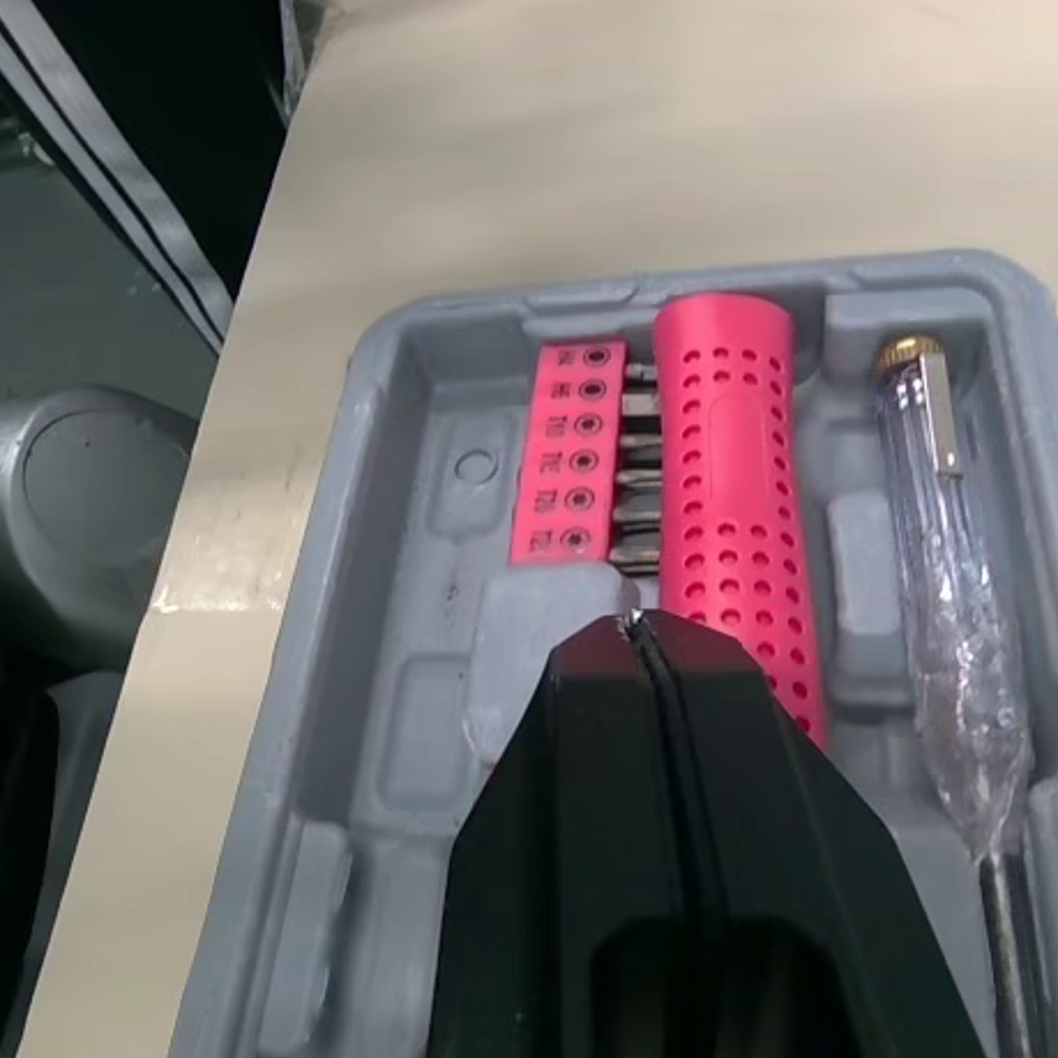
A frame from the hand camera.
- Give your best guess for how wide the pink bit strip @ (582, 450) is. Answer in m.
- 0.017 metres.
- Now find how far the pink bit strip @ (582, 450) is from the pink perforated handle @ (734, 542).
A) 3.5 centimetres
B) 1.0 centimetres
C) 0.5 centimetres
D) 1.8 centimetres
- A)
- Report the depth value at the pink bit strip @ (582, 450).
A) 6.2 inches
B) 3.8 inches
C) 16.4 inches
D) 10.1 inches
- A)
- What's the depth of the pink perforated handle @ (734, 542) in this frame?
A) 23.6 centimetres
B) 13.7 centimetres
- B)
